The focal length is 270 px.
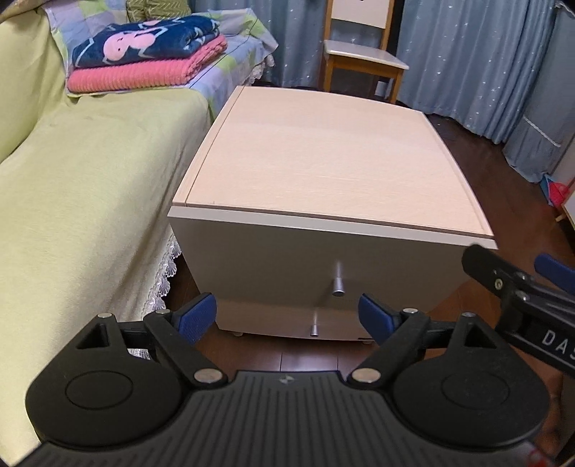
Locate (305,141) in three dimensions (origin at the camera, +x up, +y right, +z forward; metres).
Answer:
(0.141, 0.018, 0.376)

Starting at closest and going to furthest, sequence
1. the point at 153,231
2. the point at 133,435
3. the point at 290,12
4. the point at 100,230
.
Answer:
the point at 133,435 < the point at 100,230 < the point at 153,231 < the point at 290,12

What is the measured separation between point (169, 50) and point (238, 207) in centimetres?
62.1

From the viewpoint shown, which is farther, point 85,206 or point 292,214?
point 85,206

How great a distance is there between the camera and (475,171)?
1203 mm

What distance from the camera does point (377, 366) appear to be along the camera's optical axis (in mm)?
66

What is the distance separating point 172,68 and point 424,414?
832 mm

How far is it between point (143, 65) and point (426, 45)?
1.459 m

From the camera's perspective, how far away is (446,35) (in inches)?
39.75

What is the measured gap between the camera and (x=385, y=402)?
5.1 centimetres

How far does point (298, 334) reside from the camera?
1.789 ft

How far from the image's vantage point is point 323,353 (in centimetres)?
61.4

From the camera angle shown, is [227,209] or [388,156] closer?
[227,209]

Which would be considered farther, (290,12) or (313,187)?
(290,12)

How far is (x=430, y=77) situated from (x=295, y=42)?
812 mm

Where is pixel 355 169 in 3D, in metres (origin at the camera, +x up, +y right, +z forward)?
(0.093, 0.085, 0.350)

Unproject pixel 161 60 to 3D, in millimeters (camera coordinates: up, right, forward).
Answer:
(507, -375, 585)

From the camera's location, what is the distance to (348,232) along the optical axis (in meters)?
0.289

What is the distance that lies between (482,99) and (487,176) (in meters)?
0.574

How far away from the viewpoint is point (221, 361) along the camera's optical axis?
575 mm

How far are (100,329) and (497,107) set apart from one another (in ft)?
6.763

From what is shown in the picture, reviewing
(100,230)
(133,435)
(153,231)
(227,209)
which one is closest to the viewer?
(133,435)

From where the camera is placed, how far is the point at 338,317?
0.464m
